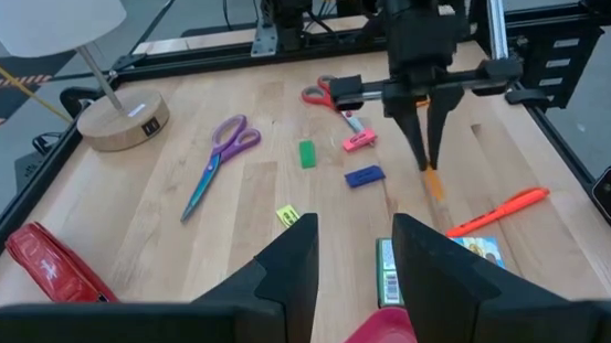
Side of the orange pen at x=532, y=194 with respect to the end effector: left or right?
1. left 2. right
2. right

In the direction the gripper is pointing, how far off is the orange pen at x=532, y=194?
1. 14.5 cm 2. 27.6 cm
2. 27.6 cm

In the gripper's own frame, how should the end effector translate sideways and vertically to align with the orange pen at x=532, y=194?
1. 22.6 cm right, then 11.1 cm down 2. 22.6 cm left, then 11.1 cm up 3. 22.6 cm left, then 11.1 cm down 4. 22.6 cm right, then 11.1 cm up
1. 22.6 cm right, then 11.1 cm down

